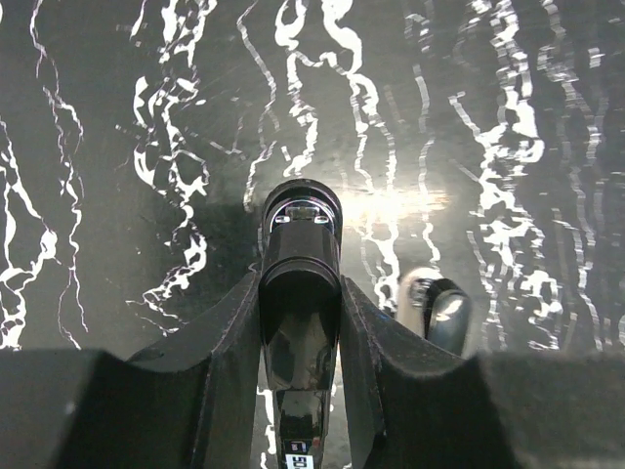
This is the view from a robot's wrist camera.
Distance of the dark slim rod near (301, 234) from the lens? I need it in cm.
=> 14.0 cm
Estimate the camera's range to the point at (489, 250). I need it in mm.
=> 320 mm
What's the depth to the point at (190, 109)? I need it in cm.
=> 28.7 cm
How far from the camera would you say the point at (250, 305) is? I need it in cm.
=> 11.0 cm
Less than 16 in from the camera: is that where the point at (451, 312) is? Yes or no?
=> yes
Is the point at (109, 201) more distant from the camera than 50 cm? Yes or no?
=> no
